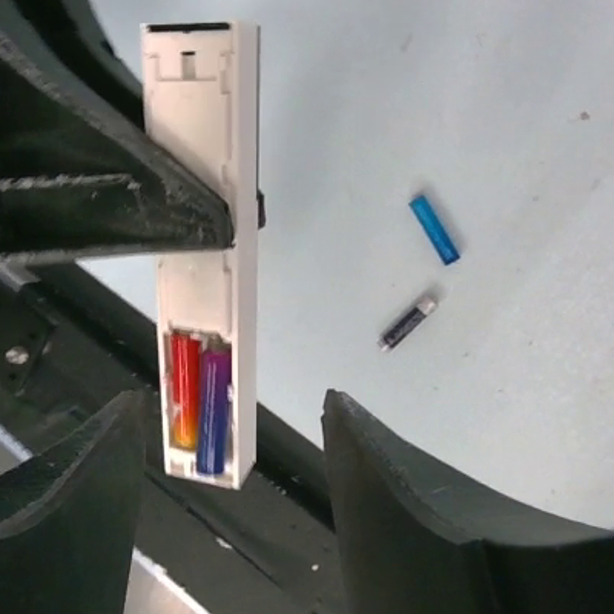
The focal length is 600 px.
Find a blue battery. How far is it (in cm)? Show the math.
Location: (421, 206)
Endpoints: (415, 196), (453, 262)
Size in pixels = √((453 − 415)² + (262 − 196)²) = 76 px
Real size ≈ 4.3 cm
Depth = focal length × real size / size in pixels = 600 × 4.3 / 76 = 33.9 cm
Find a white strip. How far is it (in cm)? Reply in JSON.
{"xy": [158, 571], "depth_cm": 46.5}
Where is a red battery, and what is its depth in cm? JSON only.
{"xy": [186, 349], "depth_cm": 19.9}
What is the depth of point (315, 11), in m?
0.36
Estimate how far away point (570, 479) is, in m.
0.35
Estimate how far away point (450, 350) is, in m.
0.36
